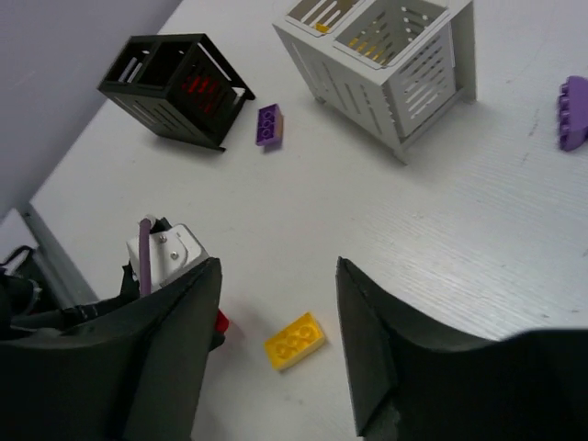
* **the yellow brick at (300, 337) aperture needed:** 3.4 cm
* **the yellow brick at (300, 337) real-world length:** 6.3 cm
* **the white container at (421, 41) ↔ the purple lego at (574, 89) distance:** 15.7 cm
